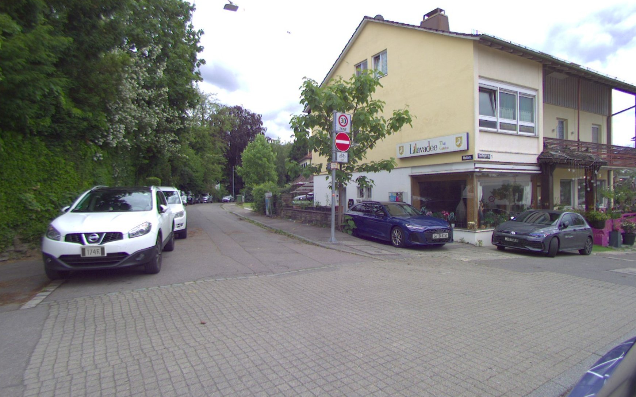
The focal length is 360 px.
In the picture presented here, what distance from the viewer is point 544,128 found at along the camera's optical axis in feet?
49.8

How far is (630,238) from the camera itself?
1754 centimetres

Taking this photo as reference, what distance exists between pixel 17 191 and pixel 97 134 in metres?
2.86

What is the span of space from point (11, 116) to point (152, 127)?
21.1 feet

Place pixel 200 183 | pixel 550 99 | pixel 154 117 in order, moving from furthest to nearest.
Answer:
1. pixel 200 183
2. pixel 550 99
3. pixel 154 117

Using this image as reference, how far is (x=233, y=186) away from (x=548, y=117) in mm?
65536

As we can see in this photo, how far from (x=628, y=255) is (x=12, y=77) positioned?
17828mm

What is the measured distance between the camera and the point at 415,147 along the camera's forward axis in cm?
1511

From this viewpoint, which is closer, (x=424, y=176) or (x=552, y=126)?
(x=424, y=176)

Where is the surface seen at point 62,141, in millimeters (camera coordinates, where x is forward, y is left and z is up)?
(8767, 6307, 1344)

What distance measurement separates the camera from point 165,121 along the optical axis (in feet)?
49.5

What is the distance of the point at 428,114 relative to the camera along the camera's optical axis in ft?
48.3

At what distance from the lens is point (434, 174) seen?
15.0 meters

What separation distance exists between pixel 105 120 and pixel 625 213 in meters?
23.8

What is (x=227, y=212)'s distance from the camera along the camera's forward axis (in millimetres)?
25617

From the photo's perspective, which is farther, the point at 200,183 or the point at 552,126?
the point at 200,183

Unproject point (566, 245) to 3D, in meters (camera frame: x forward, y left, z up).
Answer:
(11.81, -7.90, -1.43)

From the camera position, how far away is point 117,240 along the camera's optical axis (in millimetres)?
5823

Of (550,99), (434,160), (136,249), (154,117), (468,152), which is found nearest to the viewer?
(136,249)

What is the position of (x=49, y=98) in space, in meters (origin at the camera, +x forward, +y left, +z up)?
(7.92, 6.01, 2.15)

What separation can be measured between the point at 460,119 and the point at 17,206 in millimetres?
13401

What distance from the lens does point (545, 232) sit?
11261 millimetres

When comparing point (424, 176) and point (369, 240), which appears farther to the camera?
point (424, 176)
